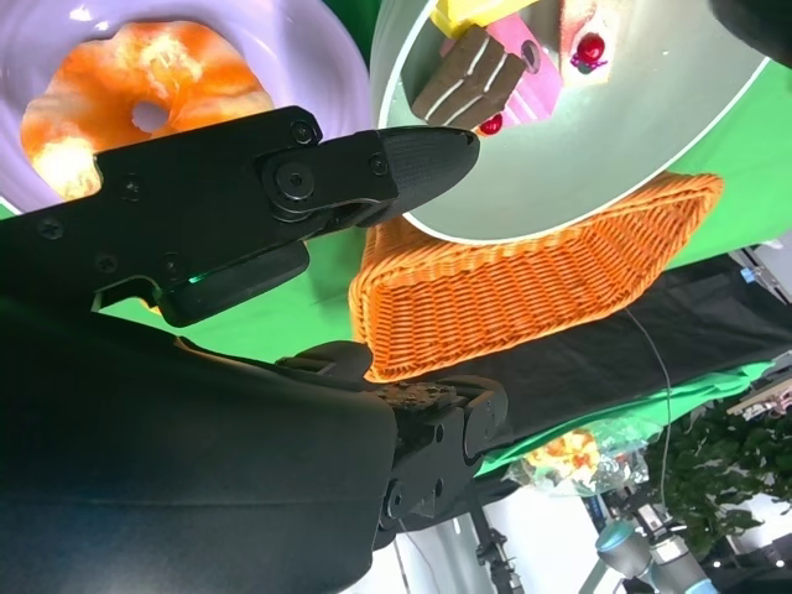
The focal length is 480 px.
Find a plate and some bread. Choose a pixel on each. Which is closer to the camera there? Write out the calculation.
Plate: at (297, 50), depth ≈ 23.8 cm
Bread: at (136, 93), depth ≈ 21.3 cm
Depths: 21.3 < 23.8
Answer: bread
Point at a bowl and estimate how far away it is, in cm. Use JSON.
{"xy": [619, 161], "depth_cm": 29.0}
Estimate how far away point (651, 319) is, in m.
1.038
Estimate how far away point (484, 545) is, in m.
1.398
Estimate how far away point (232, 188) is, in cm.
7.8
